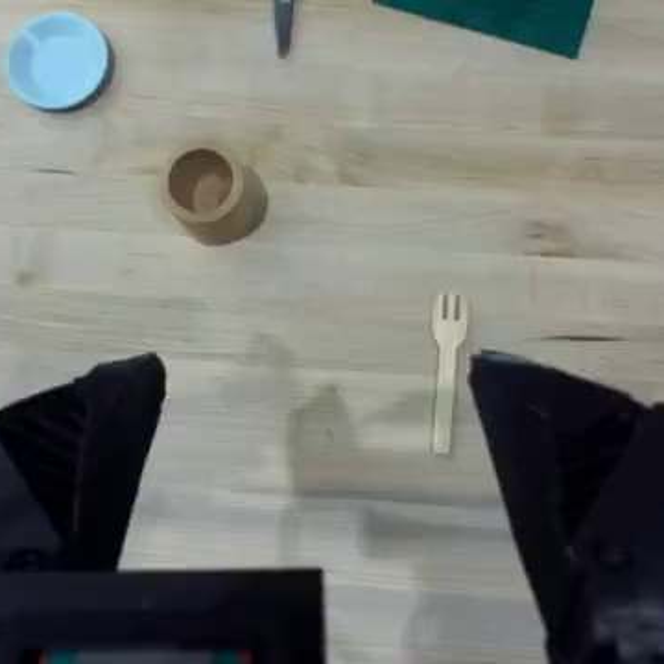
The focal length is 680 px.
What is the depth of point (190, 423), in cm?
47.9
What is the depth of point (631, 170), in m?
0.492
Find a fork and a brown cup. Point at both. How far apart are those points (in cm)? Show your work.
Fork: pixel (449, 310), depth: about 48.0 cm
Brown cup: pixel (213, 190), depth: about 47.4 cm
Gap across the image: about 18.7 cm
Depth gap = 48.0 - 47.4 = 0.6 cm
Distance = sqrt(gap across the image^2 + depth gap^2) = sqrt(18.7^2 + 0.6^2) = 18.7 cm
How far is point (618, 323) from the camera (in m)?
0.476
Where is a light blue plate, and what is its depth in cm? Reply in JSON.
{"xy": [59, 54], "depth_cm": 52.1}
